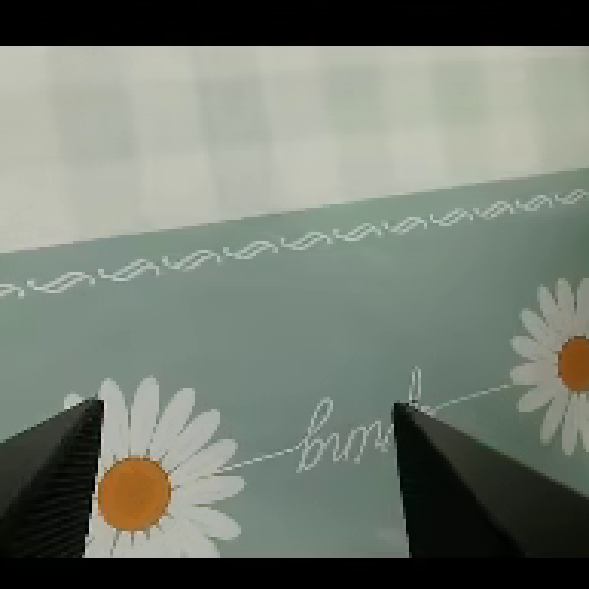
Point [575, 349] from point [346, 74], distance (meters)? Tell me briefly. Answer: About 0.236 m apart.
Report the depth value at point [181, 474]. Use meters. Tell me briefly. Answer: Somewhere near 0.374 m.
Measure how far point [233, 440] and point [181, 474] are from each other. Use meters. Tell me briefly. Answer: It comes to 0.033 m.
Depth estimate for point [233, 440], please. Use meters. Tell me briefly. Answer: Point [233, 440] sits about 0.388 m away.
distance from camera to point [169, 386] (meters)? Tell me briefly. Answer: Looks like 0.375 m.
Which is further into the scene, point [114, 431] or point [575, 349]? Tell me briefly. Answer: Point [575, 349] is the farther one.
Could you tell me how far apart point [169, 386] and point [114, 431] really are (meters)? Tell me briefly. Answer: Close to 0.036 m.
From this vantage point, how far off is point [346, 74] (meters)? Tell me briefly. Answer: Estimated at 0.432 m.
